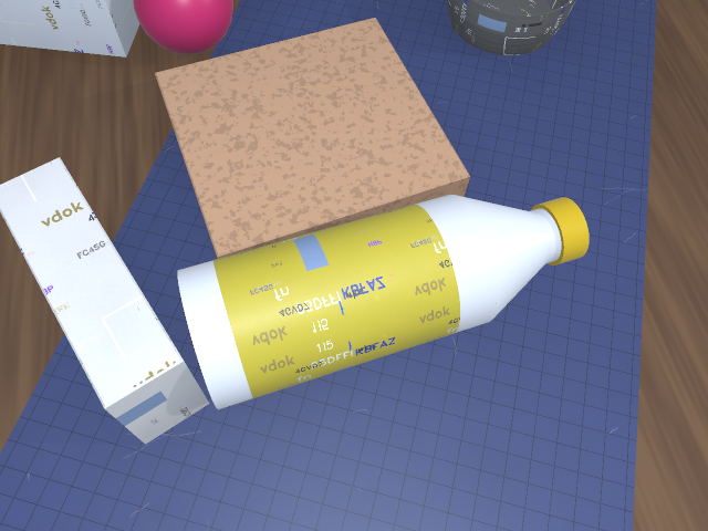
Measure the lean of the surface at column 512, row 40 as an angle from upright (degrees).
10
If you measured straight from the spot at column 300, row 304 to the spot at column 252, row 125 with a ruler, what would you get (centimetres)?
12.4
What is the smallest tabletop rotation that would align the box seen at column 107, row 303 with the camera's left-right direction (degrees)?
55
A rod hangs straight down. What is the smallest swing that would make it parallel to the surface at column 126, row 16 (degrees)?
0
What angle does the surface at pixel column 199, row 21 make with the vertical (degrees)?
15
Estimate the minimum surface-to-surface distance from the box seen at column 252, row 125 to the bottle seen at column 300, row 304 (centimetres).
0.8
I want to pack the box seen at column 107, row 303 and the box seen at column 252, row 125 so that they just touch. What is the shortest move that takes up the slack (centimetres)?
3.6
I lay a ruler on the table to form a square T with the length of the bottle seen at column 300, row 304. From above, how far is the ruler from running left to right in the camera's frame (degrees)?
67
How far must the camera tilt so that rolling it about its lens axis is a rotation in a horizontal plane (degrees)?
29
